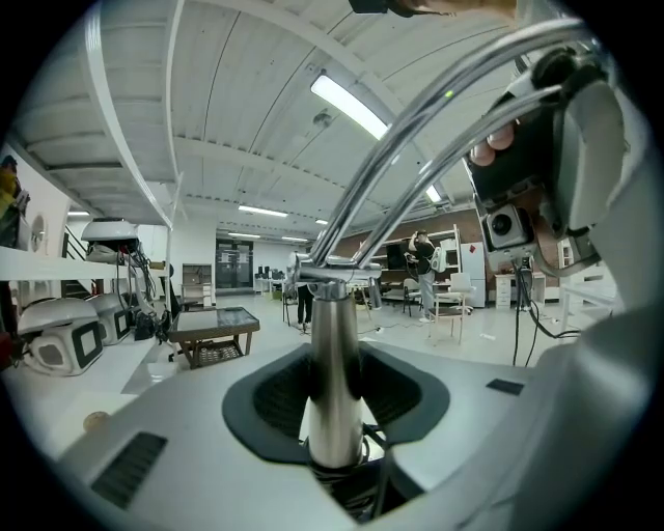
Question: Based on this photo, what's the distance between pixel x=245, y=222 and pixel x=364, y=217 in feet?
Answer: 12.4 feet

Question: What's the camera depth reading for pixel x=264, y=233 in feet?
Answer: 15.7 feet

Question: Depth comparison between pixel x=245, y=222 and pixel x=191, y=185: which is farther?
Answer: pixel x=245, y=222

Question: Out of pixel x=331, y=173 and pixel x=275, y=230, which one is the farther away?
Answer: pixel x=275, y=230

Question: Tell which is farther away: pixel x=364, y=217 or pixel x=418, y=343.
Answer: pixel x=364, y=217

